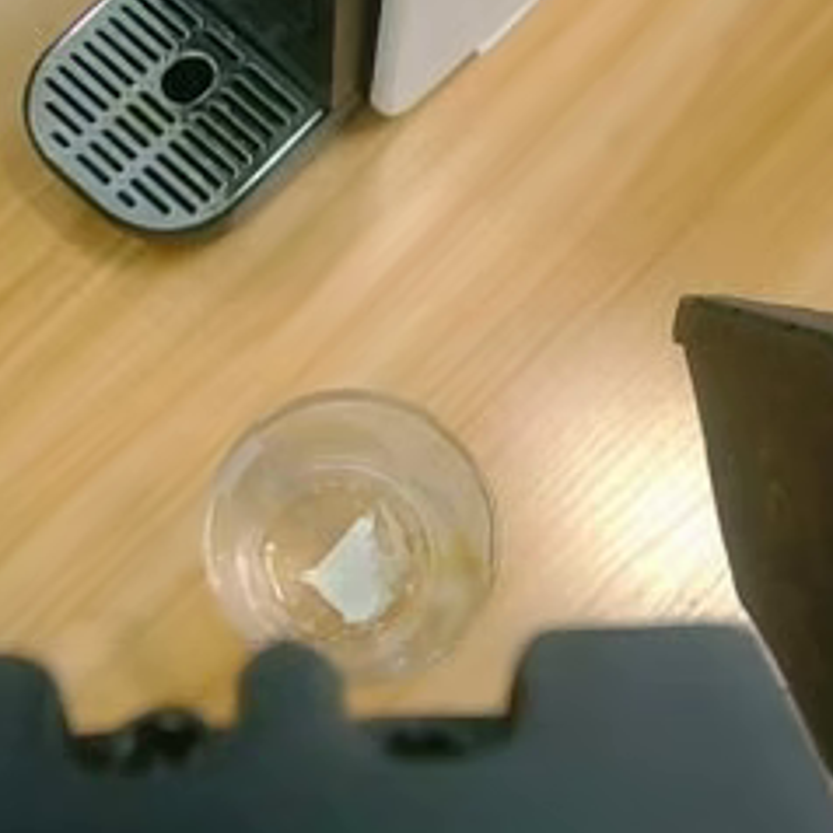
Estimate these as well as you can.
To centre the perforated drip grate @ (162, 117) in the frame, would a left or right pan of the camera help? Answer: left
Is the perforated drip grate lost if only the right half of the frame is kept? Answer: yes
